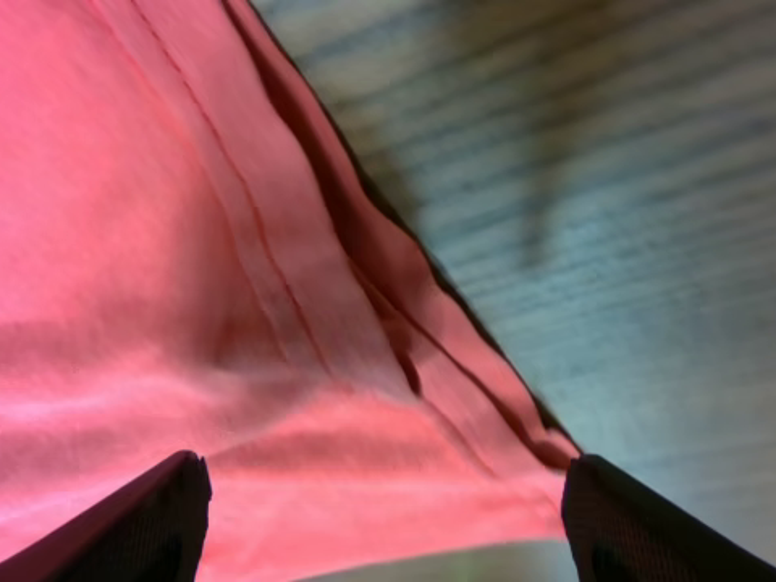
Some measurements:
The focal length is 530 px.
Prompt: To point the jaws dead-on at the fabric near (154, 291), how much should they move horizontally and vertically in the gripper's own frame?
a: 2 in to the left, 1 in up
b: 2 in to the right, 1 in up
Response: a

